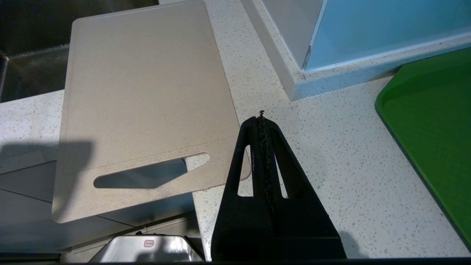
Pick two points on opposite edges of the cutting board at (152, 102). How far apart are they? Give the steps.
True size ~ 26.3 cm
Endpoints: (61, 123), (228, 85)
Size in pixels = sqrt((228 - 61)**2 + (123 - 85)**2) = 171 px
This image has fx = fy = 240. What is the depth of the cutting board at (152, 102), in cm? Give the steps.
Depth = focal length * true size / size in pixels = 240 * 26.3 / 171 = 36.9 cm
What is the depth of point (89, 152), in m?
0.332
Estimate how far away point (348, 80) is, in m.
0.363
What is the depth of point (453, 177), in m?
0.311
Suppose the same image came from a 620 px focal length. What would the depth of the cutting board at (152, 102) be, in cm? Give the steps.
Depth = focal length * true size / size in pixels = 620 * 26.3 / 171 = 95.4 cm
